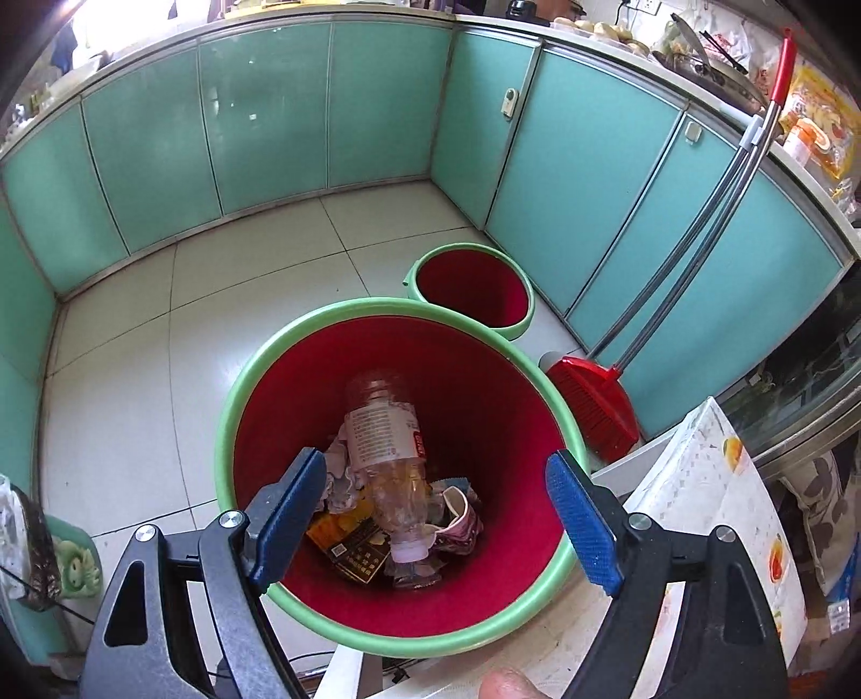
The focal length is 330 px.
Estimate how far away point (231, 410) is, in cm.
17.8
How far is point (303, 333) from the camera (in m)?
0.218
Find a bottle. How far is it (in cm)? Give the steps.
Position in the image: (383, 437)
Opposite edges: (364, 472), (425, 460)
Apparent size = sqrt((425 - 364)^2 + (472 - 460)^2) = 62 px
Actual size ≈ 5.3 cm
Distance from the camera = focal length * actual size / apparent size = 330 * 5.3 / 62 = 28.2 cm
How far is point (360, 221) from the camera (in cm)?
106.3
